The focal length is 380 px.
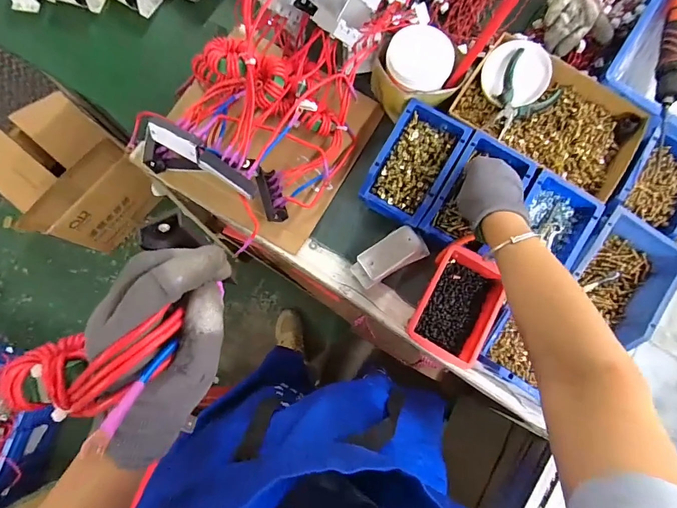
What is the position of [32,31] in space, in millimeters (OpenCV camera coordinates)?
(-611, -445, 765)

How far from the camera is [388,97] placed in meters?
0.60

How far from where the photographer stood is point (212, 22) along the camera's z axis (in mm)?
738

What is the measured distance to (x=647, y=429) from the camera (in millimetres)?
252

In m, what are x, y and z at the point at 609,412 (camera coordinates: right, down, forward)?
(0.185, 0.108, 0.261)

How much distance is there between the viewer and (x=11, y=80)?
144.9 centimetres

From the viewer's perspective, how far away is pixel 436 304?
0.56 m

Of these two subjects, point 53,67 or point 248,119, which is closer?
point 248,119

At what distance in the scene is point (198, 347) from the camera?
224 millimetres

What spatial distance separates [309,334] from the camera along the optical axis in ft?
4.25

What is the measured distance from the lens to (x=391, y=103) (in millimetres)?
602

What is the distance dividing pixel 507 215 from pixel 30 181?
1276 mm

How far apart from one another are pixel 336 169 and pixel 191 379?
42.0 cm

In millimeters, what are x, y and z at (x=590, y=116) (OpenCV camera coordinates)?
(397, -216, 603)

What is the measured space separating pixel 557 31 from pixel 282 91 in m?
0.46

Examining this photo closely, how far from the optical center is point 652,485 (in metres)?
0.20

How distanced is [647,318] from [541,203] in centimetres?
20.5

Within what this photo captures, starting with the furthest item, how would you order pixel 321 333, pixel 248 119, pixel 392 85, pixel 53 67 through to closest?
pixel 321 333, pixel 53 67, pixel 392 85, pixel 248 119

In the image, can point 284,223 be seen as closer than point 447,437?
Yes

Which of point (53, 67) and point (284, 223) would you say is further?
point (53, 67)

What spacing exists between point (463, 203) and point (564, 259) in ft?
0.62

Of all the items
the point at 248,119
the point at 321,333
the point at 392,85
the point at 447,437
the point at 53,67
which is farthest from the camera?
the point at 321,333

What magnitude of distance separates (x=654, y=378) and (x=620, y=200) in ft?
0.93
